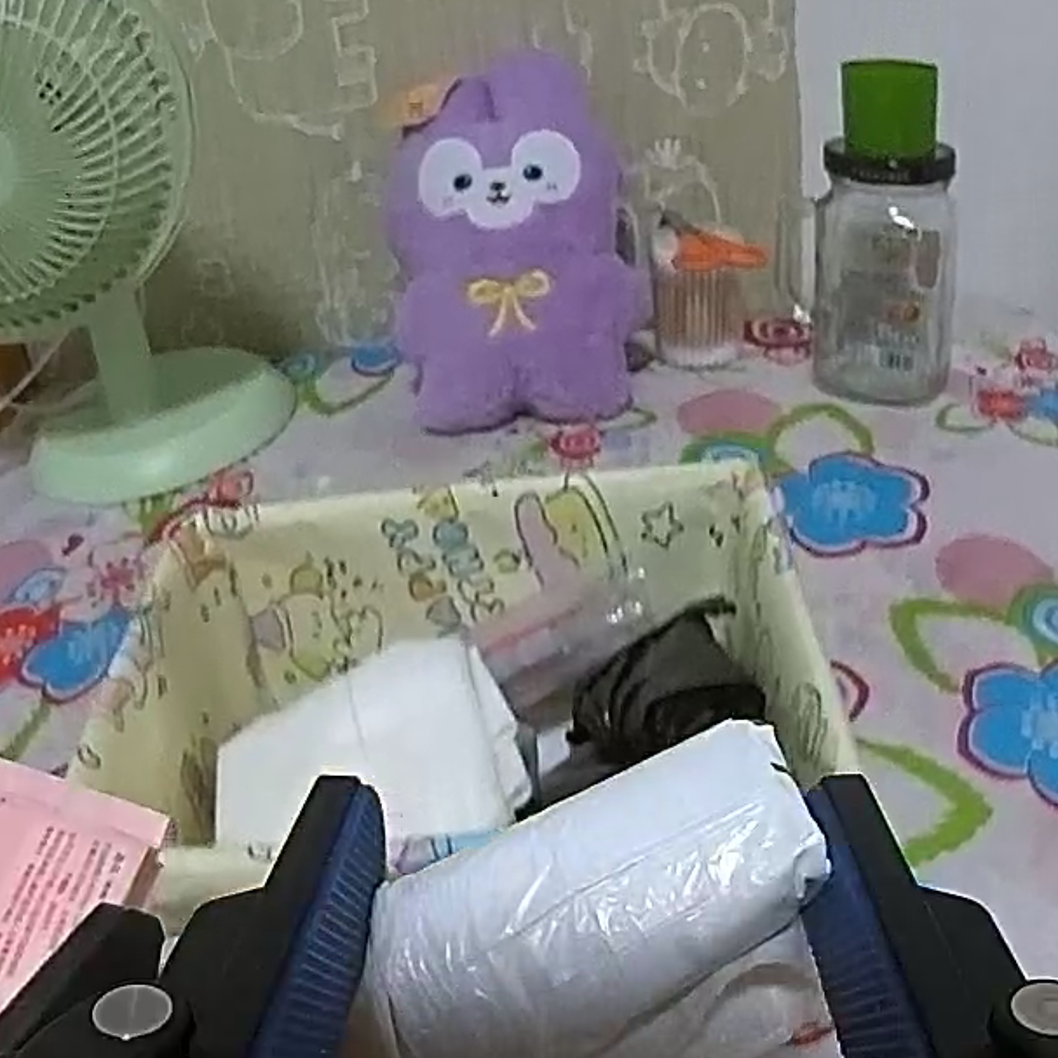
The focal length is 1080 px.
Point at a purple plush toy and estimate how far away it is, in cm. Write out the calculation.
Pixel: (525, 311)
Edge pixels: (394, 249), (614, 229)
Apparent size = sqrt((614 - 394)**2 + (249 - 229)**2) = 221 px
Actual size ~ 12.4 cm
Depth = focal length * actual size / apparent size = 1080 * 12.4 / 221 = 60.6 cm
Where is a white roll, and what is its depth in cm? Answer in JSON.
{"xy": [612, 949], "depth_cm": 10.4}
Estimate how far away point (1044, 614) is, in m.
0.418
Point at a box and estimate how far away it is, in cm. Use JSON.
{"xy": [264, 602], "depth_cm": 35.8}
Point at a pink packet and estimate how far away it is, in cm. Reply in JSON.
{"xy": [21, 853], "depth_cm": 12.7}
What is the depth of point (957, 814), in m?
0.335
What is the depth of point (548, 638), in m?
0.327
